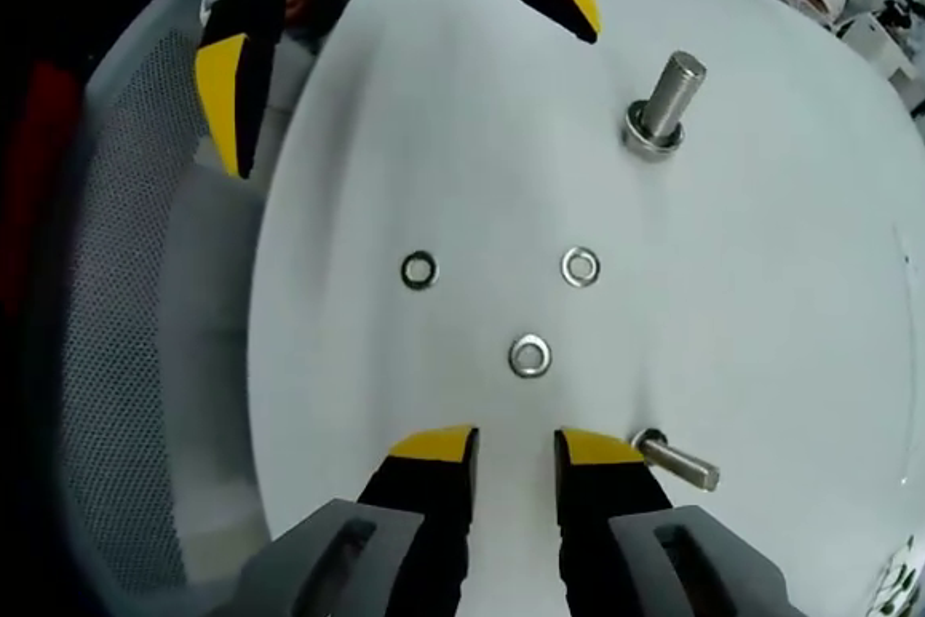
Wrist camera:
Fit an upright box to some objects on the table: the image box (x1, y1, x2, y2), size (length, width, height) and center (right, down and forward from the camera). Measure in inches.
1. silver metal bolt: [625, 51, 706, 160], [1.3, 1.1, 2.6], [3.9, -3.8, 5.0] in

